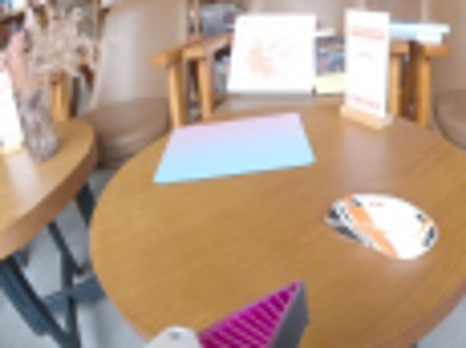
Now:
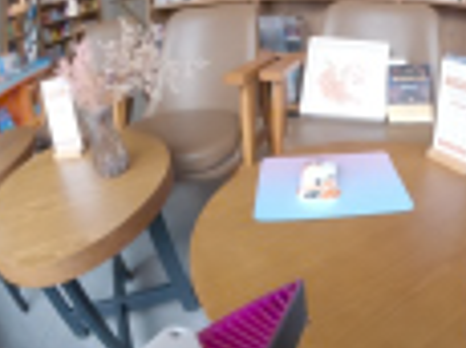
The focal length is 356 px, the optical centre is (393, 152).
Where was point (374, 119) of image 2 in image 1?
[302, 91]
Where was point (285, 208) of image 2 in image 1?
[184, 169]
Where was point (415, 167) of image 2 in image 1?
[327, 126]
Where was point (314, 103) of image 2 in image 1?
[241, 79]
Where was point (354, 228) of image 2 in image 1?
[248, 184]
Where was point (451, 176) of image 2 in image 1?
[366, 132]
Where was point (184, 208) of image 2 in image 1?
hidden
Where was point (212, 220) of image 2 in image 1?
[117, 187]
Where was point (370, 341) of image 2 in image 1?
[243, 297]
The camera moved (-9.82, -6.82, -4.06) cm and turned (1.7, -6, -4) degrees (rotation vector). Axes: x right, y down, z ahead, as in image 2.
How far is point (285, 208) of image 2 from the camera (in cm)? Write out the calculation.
Match in image 1: (184, 169)
Lens distortion: too large to triangulate
Estimated depth ~ 55.3 cm
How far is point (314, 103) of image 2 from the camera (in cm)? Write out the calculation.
Match in image 1: (241, 79)
Lens distortion: too large to triangulate
Estimated depth ~ 117.4 cm
